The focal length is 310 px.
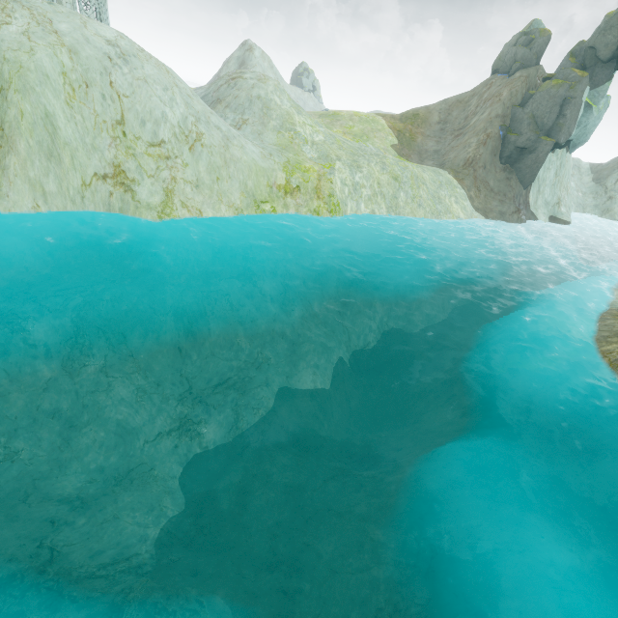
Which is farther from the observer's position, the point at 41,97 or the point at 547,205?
the point at 547,205

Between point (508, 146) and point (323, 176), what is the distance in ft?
81.3

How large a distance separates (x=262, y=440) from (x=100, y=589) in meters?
7.45

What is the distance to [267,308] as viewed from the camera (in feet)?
60.5

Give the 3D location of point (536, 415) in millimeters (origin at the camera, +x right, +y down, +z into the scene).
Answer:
(9809, 4602, 13328)

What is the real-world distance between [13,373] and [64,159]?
10519 millimetres

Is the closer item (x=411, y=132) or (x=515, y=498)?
(x=515, y=498)

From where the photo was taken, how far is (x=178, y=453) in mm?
14164

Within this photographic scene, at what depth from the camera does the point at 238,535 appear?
38.9ft

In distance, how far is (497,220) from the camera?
33.6 metres

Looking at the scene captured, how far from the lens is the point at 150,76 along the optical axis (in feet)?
57.8

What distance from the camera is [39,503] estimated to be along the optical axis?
10.4 m

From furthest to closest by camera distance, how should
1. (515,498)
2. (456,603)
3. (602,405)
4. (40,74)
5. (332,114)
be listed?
(332,114) → (40,74) → (602,405) → (515,498) → (456,603)

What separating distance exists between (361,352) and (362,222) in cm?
1094

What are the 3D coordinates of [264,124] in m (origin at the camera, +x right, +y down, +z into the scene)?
(-3.69, -15.19, 25.39)

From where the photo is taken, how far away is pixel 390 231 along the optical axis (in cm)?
2686

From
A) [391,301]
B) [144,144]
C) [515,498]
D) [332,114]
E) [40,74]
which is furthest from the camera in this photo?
[332,114]

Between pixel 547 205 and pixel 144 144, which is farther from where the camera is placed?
pixel 547 205

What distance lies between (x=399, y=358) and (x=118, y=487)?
1864 cm

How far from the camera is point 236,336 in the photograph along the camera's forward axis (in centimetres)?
1728

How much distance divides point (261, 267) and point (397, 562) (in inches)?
598

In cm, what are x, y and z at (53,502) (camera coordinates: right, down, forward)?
(-881, 668, 1066)

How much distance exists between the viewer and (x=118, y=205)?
1691 cm
